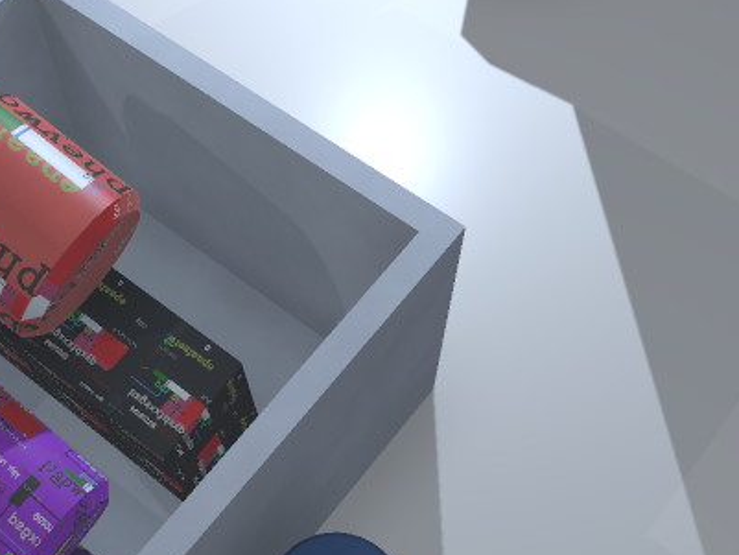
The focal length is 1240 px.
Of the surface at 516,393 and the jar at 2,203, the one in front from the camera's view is the jar at 2,203.
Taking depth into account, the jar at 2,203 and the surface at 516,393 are 30 centimetres apart.
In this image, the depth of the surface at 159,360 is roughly 57 centimetres.
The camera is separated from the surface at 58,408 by 66 centimetres.
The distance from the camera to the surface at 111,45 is 58 centimetres.
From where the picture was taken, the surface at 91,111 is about 66 centimetres away.
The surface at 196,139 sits 60 centimetres from the camera.
